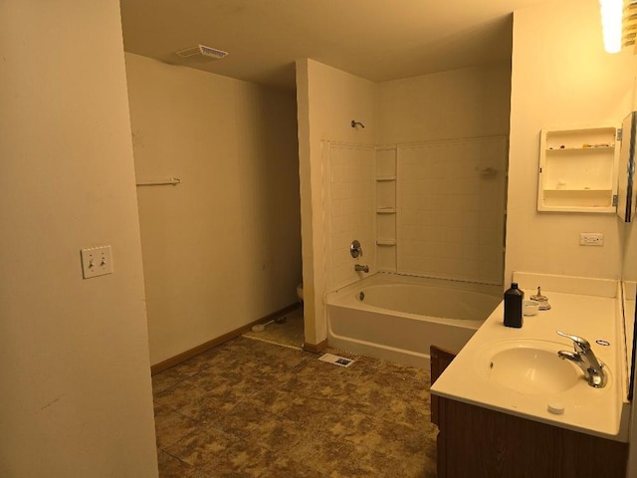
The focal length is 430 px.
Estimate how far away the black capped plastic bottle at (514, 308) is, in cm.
196.0
